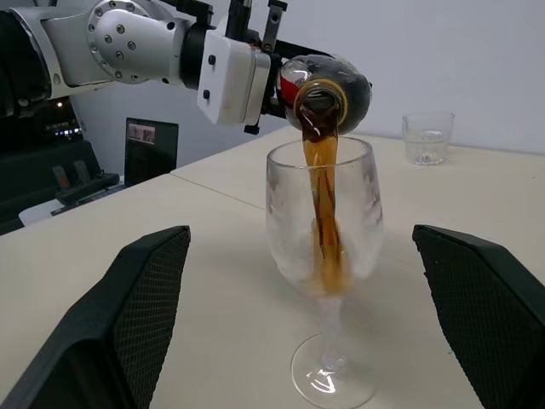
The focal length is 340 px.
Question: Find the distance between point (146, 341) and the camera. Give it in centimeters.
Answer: 6.8

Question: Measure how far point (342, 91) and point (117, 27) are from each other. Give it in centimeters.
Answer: 17.5

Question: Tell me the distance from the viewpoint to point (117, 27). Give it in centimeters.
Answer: 24.0

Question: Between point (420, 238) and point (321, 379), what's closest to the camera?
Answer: point (420, 238)

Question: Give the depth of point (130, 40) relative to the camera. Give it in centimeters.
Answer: 24.3

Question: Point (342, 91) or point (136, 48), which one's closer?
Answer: point (342, 91)

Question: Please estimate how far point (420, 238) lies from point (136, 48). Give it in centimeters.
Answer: 23.7

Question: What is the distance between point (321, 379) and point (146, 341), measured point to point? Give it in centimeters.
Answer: 22.6

